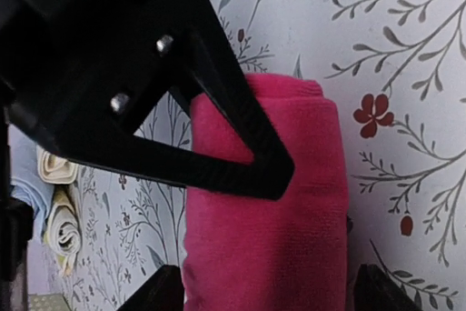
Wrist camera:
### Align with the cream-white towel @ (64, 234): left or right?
left

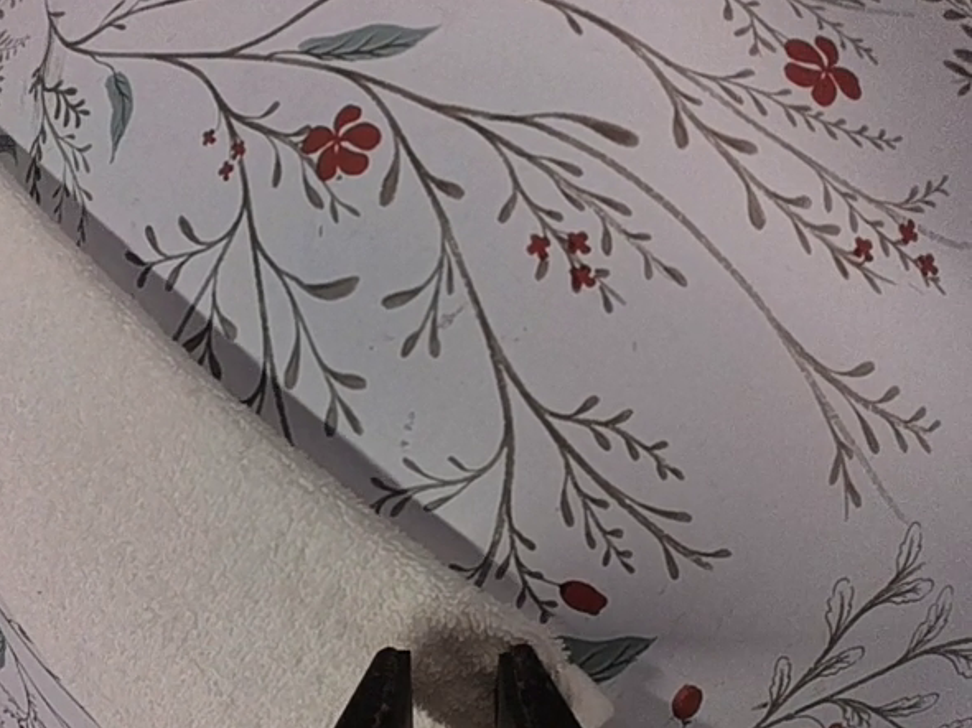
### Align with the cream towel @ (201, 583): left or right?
left

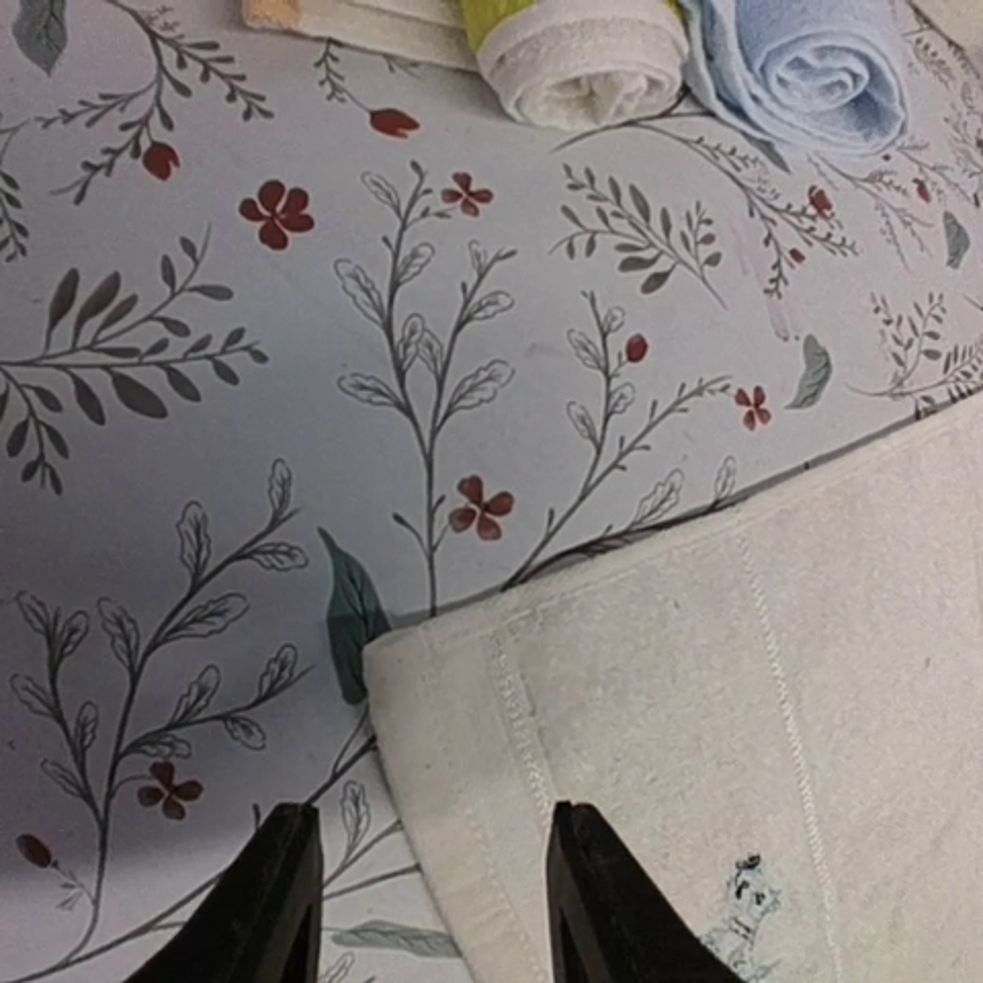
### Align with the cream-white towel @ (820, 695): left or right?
right

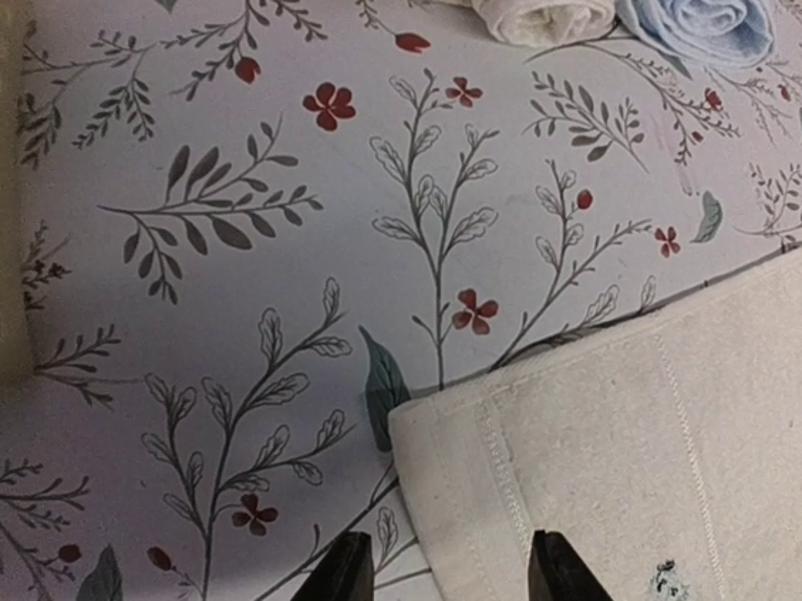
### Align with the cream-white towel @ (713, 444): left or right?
right

